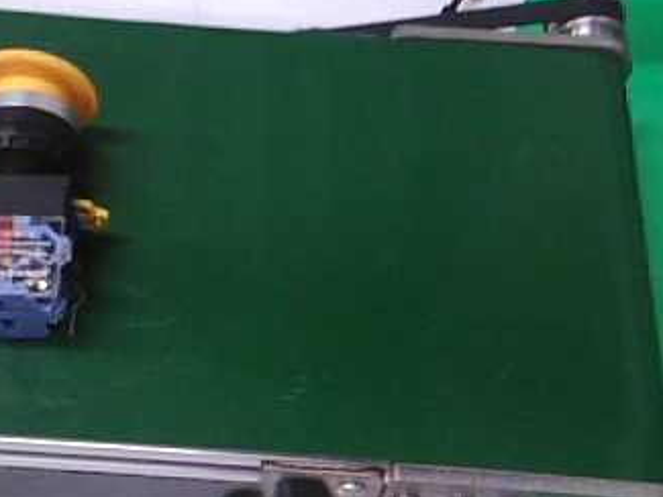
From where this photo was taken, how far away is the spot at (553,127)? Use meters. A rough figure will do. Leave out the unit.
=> 0.32
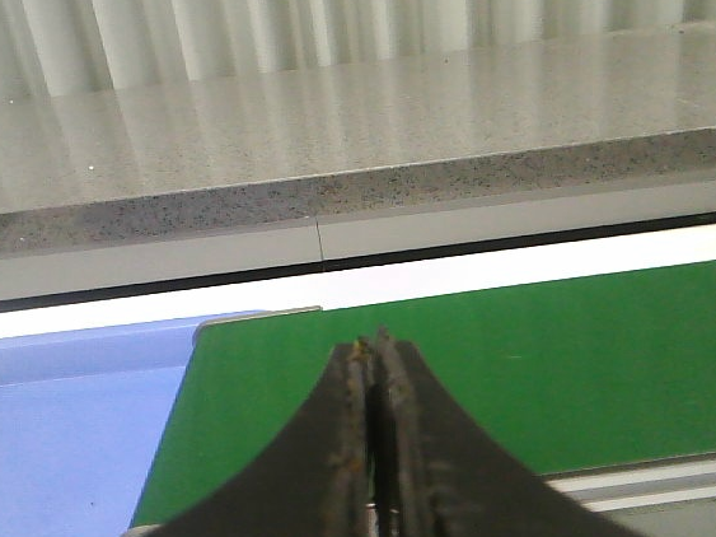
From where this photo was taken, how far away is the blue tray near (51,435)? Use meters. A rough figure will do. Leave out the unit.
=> 0.40
